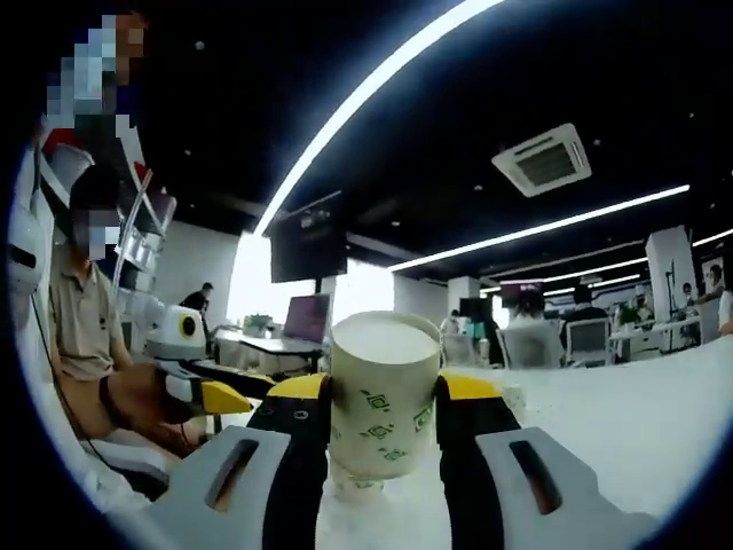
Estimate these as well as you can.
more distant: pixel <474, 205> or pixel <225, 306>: pixel <225, 306>
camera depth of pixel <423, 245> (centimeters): 494
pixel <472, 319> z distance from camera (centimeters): 418
